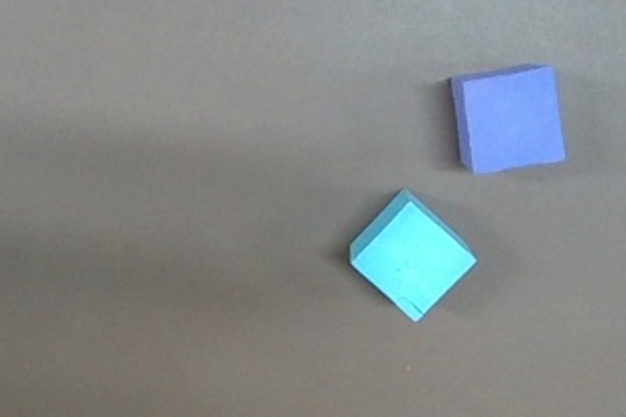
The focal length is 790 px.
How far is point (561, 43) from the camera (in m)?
0.55
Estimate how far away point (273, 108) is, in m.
0.57
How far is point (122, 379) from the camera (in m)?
0.61
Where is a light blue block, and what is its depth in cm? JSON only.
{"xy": [407, 251], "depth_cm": 52.5}
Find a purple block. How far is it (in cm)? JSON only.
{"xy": [507, 108], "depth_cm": 50.0}
